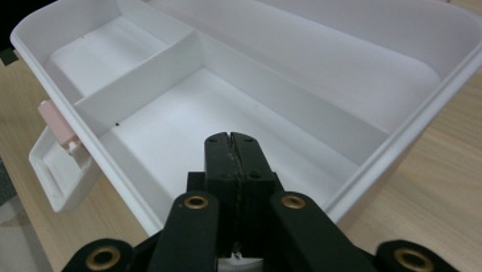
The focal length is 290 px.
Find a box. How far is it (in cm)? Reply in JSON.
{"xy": [319, 65], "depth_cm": 14.7}
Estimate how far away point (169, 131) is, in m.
0.134
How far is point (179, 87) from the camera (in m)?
0.161
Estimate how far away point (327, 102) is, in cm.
9.9
